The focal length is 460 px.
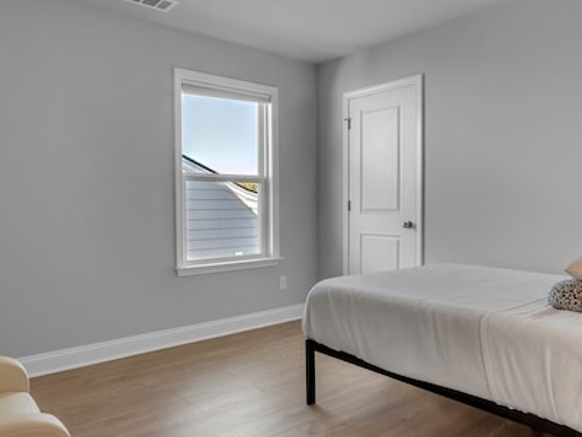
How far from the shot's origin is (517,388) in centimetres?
180

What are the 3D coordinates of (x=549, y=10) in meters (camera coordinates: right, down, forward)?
(1.76, -1.42, 3.11)

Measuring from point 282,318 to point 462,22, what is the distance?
3060 mm

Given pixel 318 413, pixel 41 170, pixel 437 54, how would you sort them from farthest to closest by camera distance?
1. pixel 437 54
2. pixel 41 170
3. pixel 318 413

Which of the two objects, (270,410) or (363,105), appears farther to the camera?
(363,105)

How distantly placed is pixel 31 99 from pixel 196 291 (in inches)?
75.3

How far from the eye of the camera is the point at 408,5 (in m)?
3.34

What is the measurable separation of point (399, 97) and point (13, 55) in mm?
2979

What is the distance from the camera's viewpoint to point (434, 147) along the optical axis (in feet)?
12.5

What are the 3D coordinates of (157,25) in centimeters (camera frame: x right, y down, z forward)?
(-107, -155, 367)

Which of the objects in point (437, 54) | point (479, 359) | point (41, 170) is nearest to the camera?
point (479, 359)

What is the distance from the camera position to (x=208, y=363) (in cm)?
335

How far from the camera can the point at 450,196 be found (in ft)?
12.2

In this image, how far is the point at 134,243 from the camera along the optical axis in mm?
3608

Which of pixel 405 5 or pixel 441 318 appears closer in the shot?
pixel 441 318

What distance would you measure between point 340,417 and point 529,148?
2.26 m

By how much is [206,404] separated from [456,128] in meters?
2.74

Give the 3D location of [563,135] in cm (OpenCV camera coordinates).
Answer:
(184, -56, 308)

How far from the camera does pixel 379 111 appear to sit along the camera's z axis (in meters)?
4.22

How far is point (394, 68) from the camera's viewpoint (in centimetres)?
409

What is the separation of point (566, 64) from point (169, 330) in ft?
11.6

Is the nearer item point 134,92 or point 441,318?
point 441,318

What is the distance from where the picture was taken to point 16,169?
3.09 m
